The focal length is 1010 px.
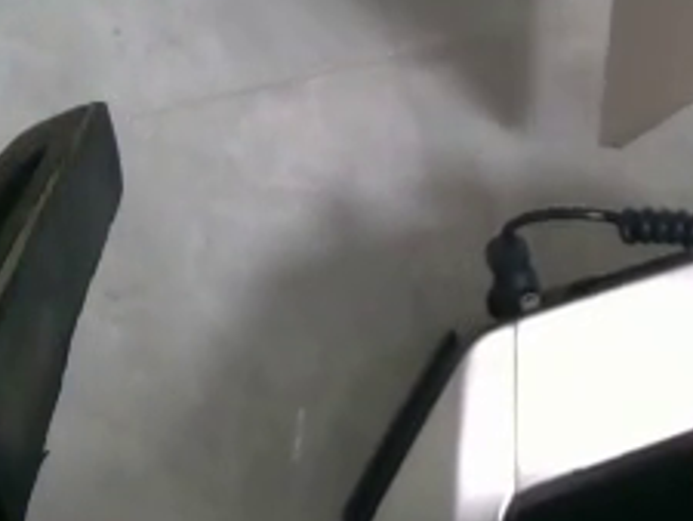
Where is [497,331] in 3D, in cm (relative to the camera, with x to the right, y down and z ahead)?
(8.3, 3.9, 55.3)

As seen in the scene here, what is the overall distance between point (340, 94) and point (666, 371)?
369 millimetres

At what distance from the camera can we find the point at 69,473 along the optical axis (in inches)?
30.72

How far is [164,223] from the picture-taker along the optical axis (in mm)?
790

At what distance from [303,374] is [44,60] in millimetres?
320

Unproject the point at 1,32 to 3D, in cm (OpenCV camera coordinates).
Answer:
(-27.1, -18.0, 79.5)

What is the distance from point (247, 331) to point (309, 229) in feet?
0.30

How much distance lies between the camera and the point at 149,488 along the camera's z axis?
0.79m

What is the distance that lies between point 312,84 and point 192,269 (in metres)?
0.17

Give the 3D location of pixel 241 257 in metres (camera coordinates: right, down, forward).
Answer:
(-0.082, -0.003, 0.794)

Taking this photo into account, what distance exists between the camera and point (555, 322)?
0.55 metres

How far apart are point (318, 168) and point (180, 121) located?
0.377ft

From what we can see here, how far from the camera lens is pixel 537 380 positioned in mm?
551

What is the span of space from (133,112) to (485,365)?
1.254ft

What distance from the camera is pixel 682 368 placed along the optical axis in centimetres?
55.8

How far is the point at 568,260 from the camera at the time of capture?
31.17 inches

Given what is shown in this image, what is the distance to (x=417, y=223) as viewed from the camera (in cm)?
80.6

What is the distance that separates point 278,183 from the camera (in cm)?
80.0
